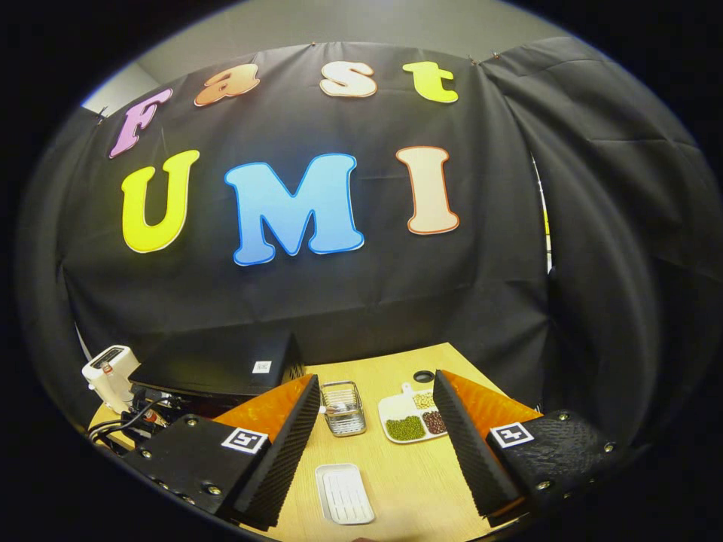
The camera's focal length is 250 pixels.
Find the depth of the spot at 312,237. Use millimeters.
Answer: 583 mm
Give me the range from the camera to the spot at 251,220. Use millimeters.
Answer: 553 mm
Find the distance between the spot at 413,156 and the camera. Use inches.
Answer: 23.0 in
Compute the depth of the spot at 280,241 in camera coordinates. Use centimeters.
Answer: 57.1 cm
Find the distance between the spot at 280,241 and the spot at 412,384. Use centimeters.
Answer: 50.9 cm
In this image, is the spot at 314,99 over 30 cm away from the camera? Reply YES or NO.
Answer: YES
